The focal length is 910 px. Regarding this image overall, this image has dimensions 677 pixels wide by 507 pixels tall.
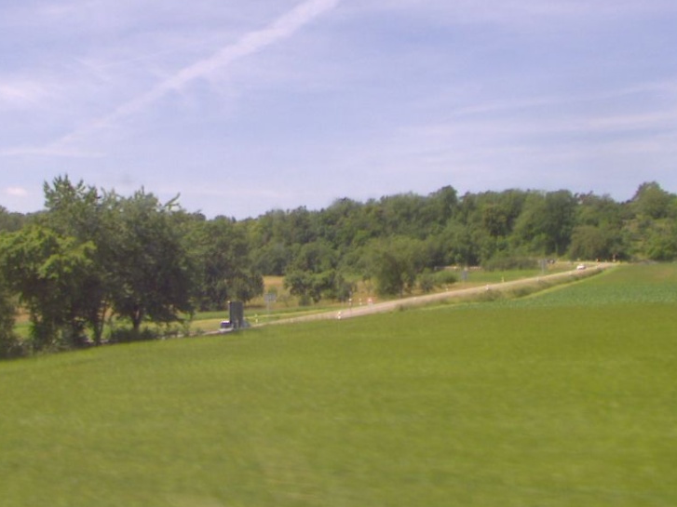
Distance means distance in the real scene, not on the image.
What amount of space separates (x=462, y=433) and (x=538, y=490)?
5.12 metres

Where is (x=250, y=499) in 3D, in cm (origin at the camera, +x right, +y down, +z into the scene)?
(-128, 344, 1310)

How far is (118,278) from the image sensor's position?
2147 inches

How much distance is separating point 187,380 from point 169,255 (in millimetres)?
28437

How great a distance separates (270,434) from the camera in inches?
732

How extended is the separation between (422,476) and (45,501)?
579cm

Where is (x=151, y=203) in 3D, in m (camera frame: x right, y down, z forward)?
(-11.83, -3.10, 56.96)

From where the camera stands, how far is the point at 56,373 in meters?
35.4

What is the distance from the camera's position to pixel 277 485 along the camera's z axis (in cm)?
1370

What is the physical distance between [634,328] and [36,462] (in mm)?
45254

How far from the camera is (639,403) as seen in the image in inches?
908

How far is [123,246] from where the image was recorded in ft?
181

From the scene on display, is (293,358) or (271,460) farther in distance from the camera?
(293,358)

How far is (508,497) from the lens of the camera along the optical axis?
504 inches

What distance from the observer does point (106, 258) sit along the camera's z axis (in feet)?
180

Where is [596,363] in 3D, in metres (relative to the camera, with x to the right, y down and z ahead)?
(8.96, 3.81, 33.88)

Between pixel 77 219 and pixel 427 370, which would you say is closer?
pixel 427 370

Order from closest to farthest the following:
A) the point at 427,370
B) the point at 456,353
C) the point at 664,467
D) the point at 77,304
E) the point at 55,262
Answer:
1. the point at 664,467
2. the point at 427,370
3. the point at 456,353
4. the point at 55,262
5. the point at 77,304

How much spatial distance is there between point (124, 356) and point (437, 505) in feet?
112

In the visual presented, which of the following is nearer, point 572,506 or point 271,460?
point 572,506

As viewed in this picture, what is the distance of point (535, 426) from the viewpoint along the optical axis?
1944 centimetres

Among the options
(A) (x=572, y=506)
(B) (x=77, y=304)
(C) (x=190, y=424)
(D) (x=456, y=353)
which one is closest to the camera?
(A) (x=572, y=506)

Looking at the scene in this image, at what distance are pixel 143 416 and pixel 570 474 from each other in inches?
457
